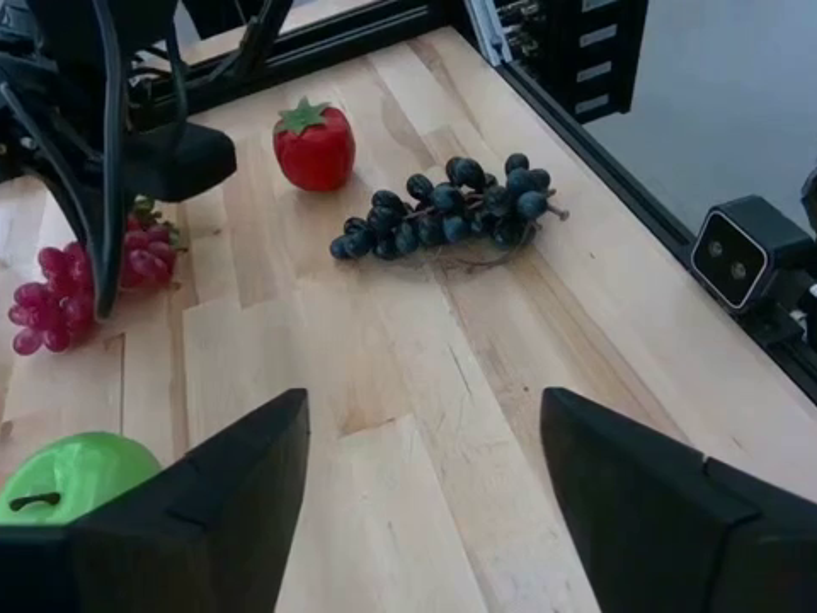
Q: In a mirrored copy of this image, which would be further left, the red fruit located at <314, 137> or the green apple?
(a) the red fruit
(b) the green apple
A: (a) the red fruit
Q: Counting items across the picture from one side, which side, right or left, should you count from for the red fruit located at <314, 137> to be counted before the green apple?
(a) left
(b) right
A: (b) right
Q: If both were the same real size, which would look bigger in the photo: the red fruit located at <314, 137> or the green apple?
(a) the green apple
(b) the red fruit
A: (a) the green apple
